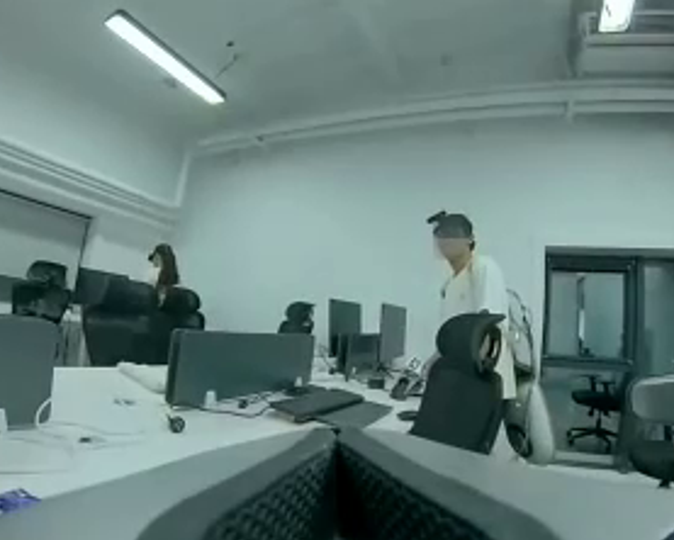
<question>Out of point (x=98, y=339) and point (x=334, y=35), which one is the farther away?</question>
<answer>point (x=334, y=35)</answer>
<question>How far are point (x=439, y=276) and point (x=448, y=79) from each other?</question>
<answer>Best guess: 6.2 feet.</answer>
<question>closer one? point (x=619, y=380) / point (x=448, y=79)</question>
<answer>It looks like point (x=619, y=380) is nearer.</answer>
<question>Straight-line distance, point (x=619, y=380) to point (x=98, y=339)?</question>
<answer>Somewhere around 11.9 feet.</answer>
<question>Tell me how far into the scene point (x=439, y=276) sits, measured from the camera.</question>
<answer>It's roughly 9.5 feet from the lens.</answer>
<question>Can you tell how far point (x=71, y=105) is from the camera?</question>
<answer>9.2 feet from the camera.</answer>
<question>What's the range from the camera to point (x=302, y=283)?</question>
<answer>It's about 11.1 feet away.</answer>
